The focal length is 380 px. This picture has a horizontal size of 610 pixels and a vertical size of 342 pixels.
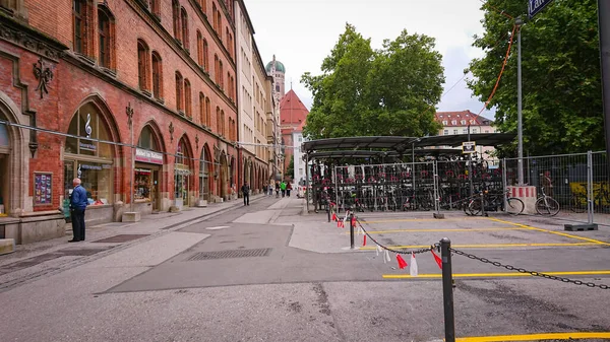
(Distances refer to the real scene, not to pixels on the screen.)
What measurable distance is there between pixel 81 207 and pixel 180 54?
15.3 meters

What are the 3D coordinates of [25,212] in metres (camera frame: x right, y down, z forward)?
(-7.37, 1.10, 10.03)

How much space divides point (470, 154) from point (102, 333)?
54.5ft

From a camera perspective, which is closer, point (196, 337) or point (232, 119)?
point (196, 337)

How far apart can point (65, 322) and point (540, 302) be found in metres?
5.46

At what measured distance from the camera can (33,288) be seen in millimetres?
5809

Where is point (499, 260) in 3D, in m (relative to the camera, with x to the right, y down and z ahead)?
(3.49, 1.60, 6.80)

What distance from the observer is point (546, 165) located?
13.2m

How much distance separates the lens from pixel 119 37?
52.6 ft

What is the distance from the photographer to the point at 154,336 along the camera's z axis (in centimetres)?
376

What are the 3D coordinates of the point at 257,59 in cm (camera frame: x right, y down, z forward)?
(-712, -1684, 5719)

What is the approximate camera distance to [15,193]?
995 centimetres

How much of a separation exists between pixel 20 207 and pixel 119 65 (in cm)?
808

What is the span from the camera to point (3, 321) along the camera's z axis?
173 inches

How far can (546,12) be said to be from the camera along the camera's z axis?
1565 centimetres

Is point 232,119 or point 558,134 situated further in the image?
point 232,119

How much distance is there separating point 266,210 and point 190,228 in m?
8.00

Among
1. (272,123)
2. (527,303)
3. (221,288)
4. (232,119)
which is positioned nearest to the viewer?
(527,303)

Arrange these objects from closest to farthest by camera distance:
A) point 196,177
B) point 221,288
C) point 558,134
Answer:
point 221,288 → point 558,134 → point 196,177

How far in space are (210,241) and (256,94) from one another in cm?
4693

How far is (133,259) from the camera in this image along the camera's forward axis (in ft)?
26.2

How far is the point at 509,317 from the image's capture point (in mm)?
4035
